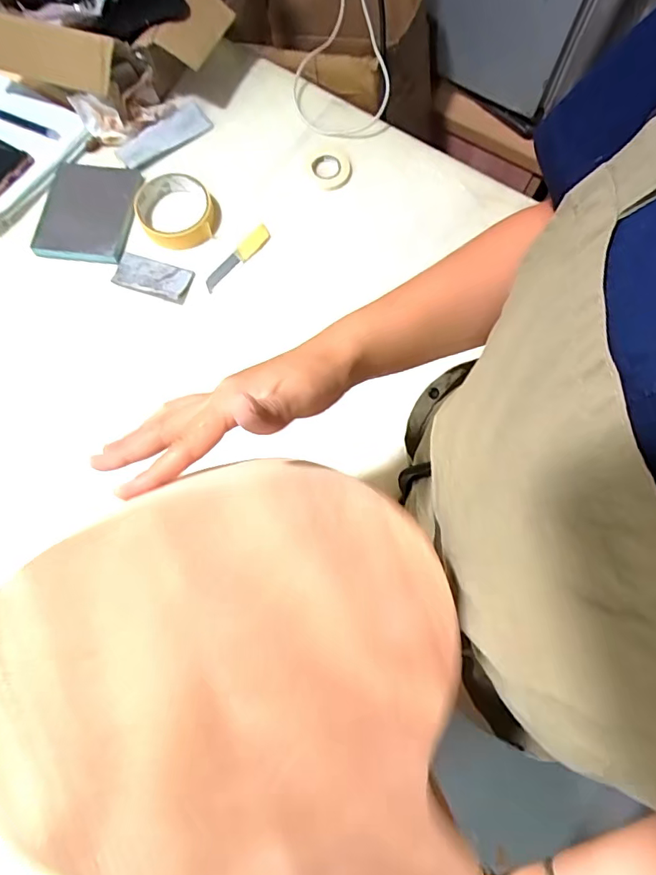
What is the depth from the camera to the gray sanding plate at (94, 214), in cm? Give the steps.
Opposite edges: (98, 166), (74, 261)
True size across the view ≈ 11.1 cm
Apparent size = √((98 − 74)² + (261 − 166)²) = 98 px
Focal length ≈ 490 px
Distance from the camera = focal length × true size ÷ apparent size = 490 × 11.1 ÷ 98 = 55.5 cm
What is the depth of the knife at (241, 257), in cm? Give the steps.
Opposite edges: (207, 289), (267, 228)
True size across the view ≈ 9.7 cm
Apparent size = √((267 − 207)² + (289 − 228)²) = 86 px
Distance from the camera = focal length × true size ÷ apparent size = 490 × 9.7 ÷ 86 = 55.3 cm
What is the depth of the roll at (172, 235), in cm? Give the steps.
Opposite edges: (134, 211), (219, 212)
True size across the view ≈ 9.5 cm
Apparent size = √((219 − 134)² + (212 − 211)²) = 85 px
Distance from the camera = focal length × true size ÷ apparent size = 490 × 9.5 ÷ 85 = 54.8 cm
